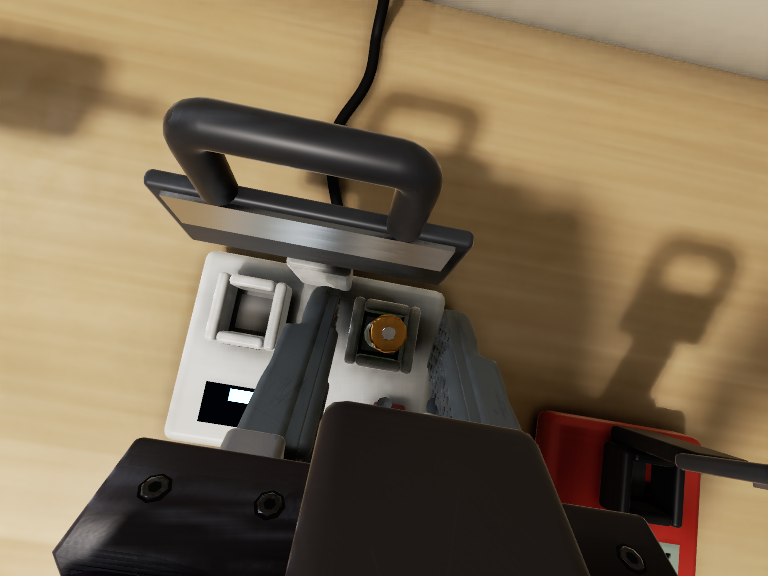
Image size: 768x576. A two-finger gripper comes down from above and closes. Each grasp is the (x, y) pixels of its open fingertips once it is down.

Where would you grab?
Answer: [[320, 93], [323, 304]]

